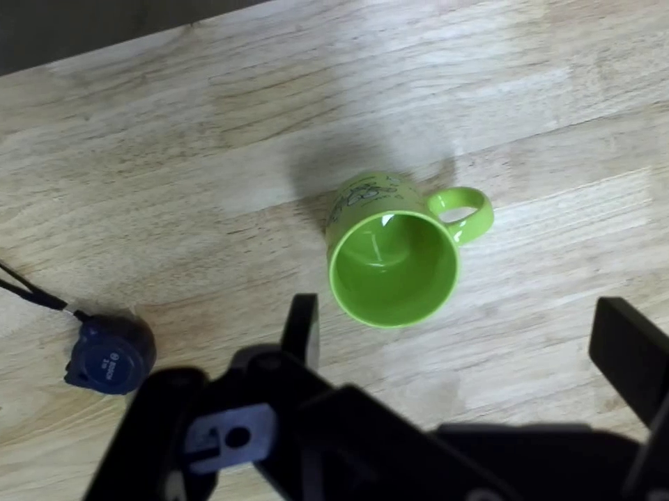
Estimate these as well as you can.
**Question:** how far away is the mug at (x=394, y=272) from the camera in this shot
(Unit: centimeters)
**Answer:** 40.3

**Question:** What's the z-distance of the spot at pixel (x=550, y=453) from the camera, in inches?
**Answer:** 3.5

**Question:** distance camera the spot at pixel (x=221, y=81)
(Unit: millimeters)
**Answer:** 366

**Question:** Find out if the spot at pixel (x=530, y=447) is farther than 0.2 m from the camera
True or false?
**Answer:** false

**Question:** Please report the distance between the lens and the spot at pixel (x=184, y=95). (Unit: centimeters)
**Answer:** 36.9

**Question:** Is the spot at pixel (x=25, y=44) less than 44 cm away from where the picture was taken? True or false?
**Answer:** false

